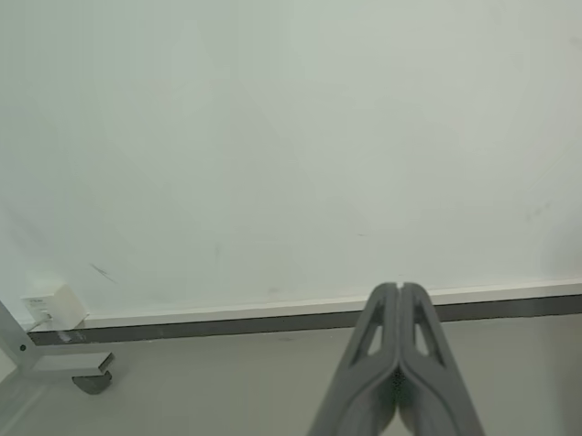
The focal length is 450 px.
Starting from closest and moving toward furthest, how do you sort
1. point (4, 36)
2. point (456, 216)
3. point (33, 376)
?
point (456, 216)
point (4, 36)
point (33, 376)

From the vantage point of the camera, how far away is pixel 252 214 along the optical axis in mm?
801

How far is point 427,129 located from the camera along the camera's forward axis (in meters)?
0.628

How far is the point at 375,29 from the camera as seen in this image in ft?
1.959

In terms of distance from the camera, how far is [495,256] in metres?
0.677

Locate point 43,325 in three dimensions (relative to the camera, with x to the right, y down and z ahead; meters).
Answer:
(-0.506, 0.229, 1.043)

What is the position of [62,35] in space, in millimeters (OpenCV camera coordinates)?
(-324, -263, 768)

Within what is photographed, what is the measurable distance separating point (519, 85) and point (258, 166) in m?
0.409

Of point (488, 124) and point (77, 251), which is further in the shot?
point (77, 251)

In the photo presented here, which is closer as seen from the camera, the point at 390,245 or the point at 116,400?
the point at 390,245

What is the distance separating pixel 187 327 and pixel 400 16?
0.727m

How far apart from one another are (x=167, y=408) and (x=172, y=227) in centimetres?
32.3

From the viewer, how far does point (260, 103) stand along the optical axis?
2.302 ft

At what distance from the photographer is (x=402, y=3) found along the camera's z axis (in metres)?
0.570

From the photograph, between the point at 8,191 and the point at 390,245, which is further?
the point at 8,191

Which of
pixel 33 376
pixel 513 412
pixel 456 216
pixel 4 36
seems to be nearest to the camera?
pixel 513 412

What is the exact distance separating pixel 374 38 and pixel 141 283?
659mm

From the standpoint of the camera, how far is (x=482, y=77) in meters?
0.570

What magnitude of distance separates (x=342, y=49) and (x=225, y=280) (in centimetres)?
48.0

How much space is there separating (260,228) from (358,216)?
0.178 m

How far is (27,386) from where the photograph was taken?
97.3 centimetres

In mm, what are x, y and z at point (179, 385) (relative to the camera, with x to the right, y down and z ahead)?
(-209, 316, 879)

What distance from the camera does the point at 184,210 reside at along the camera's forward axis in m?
0.846
